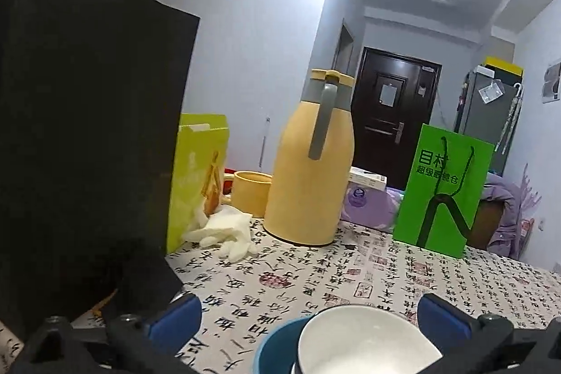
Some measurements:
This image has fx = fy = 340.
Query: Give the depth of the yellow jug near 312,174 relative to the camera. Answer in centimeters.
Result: 57.8
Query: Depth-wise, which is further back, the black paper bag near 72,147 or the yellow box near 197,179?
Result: yellow box
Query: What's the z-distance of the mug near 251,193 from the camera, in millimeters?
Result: 691
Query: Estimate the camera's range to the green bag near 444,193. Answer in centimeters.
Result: 71.6
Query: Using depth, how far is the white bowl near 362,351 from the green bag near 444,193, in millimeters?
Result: 544
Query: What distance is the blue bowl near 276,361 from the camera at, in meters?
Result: 0.240
